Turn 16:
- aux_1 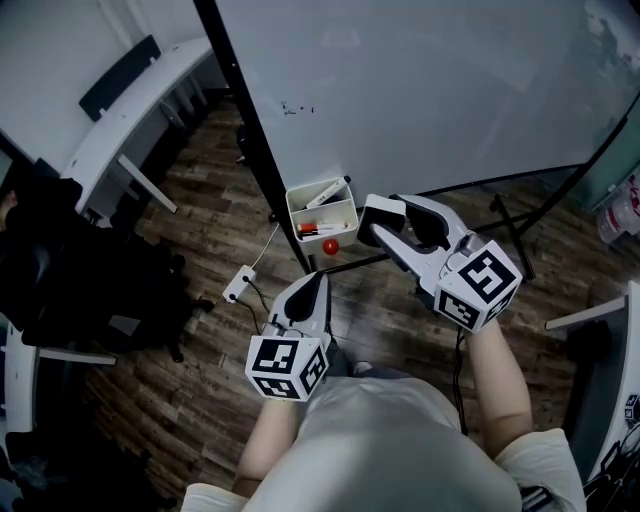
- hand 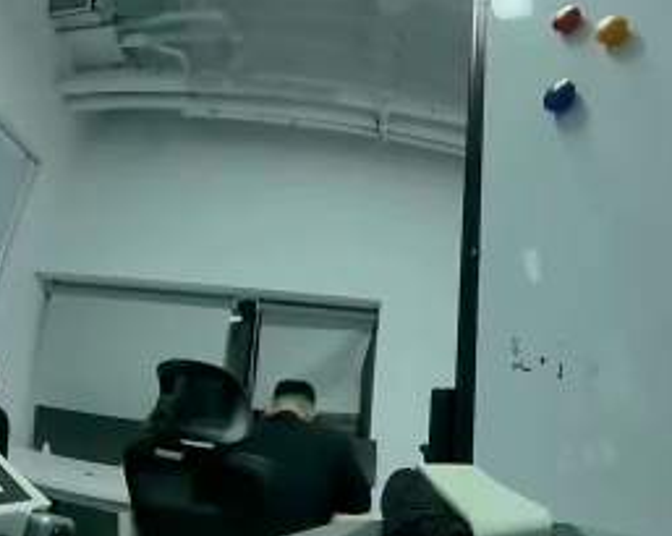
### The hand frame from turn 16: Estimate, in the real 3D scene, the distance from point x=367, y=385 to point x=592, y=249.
2.18m

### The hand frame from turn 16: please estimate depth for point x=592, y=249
0.22m

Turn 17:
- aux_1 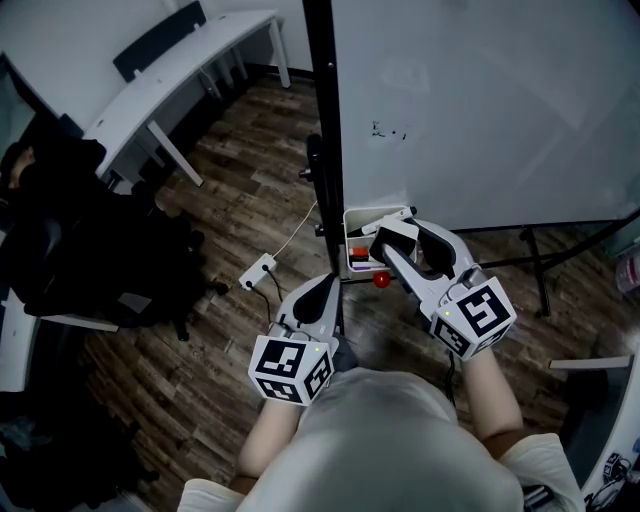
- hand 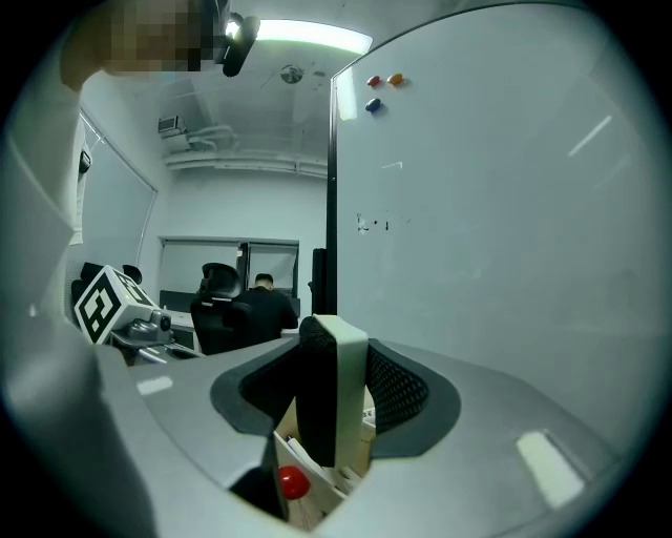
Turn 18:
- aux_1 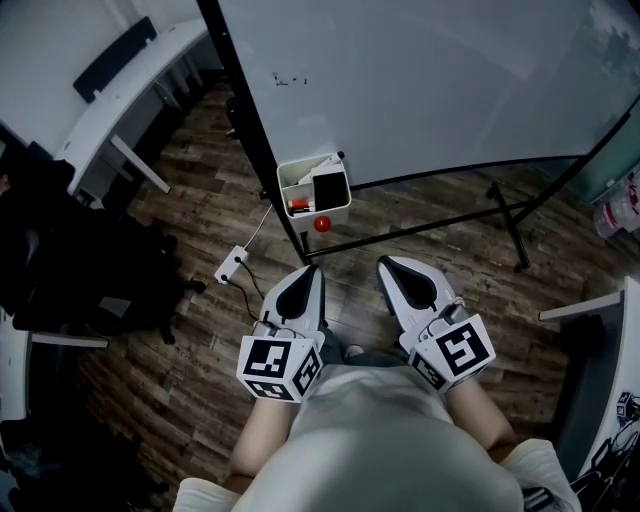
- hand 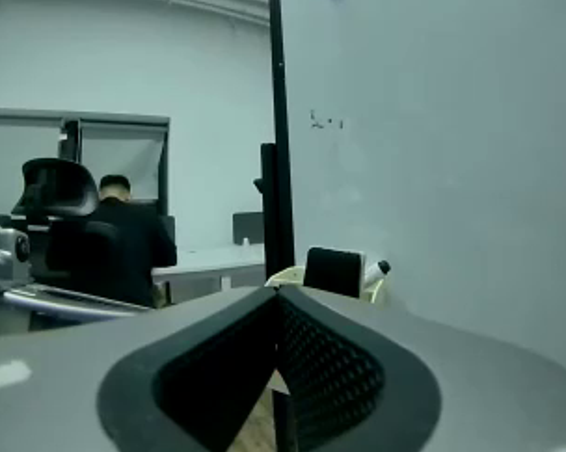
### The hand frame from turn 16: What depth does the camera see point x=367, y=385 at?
2.29m

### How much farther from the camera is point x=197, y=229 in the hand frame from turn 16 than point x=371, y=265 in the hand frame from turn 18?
2.23m

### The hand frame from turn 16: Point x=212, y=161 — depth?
2.67m

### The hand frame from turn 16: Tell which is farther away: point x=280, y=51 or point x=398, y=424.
point x=280, y=51

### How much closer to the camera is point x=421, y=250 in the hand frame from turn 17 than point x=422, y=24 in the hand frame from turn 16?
2.28m

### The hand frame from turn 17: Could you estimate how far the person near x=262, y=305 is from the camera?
1.14m

